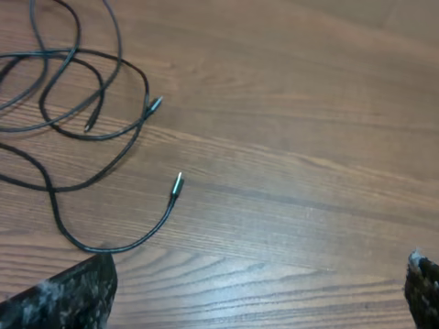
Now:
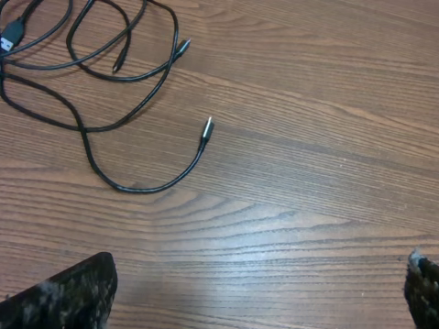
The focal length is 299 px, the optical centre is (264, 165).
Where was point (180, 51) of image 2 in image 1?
[151, 109]
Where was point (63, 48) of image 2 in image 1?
[35, 108]
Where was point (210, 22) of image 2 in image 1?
[181, 80]
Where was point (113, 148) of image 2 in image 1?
[82, 208]
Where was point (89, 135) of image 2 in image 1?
[57, 195]
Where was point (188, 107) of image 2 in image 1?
[159, 163]
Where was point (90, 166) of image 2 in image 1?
[57, 227]
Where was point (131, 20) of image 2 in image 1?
[105, 80]
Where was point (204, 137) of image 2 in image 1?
[174, 192]
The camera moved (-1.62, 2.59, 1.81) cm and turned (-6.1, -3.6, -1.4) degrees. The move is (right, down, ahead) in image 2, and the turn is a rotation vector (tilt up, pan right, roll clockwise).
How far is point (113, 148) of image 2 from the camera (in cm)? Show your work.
In image 1: (82, 208)
Lens distortion: small
Corrected for the turn = (82, 208) rotated by (6.1, 3.6, 1.4) degrees = (108, 171)
Parallax in y = 171 − 148 = 23 px
Pixels from centre = 171 − 165 = 6 px
Depth = (focal length × move down − pixels from centre × move ahead) / parallax = (299 × 2.59 − 6 × 1.81) / 23 = (774.41 − 10.86) / 23 = 763.55 / 23 = 33.2 cm
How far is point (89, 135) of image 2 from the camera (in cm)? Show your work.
In image 1: (57, 195)
Lens distortion: small
Corrected for the turn = (57, 195) rotated by (6.1, 3.6, 1.4) degrees = (84, 158)
Parallax in y = 158 − 135 = 23 px
Pixels from centre = 158 − 165 = -7 px
Depth = (focal length × move down − pixels from centre × move ahead) / parallax = (299 × 2.59 − (-7) × 1.81) / 23 = (774.41 − (-12.67)) / 23 = 787.08 / 23 = 34.2 cm
